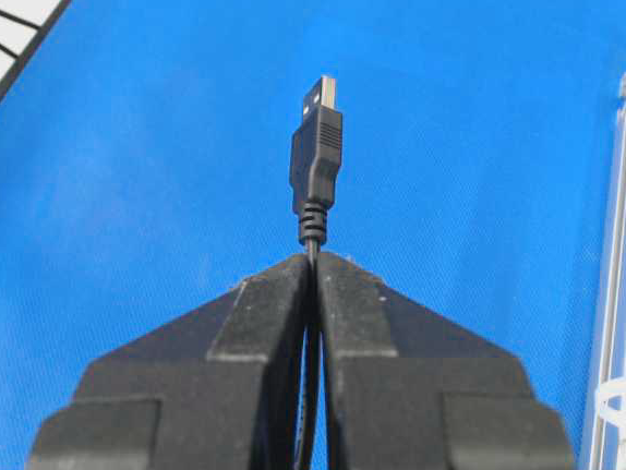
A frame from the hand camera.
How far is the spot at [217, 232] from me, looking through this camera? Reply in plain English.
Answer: 11 inches or so.
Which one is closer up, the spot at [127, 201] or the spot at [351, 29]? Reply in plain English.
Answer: The spot at [127, 201] is in front.
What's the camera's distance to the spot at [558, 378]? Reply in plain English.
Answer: Approximately 10 inches.
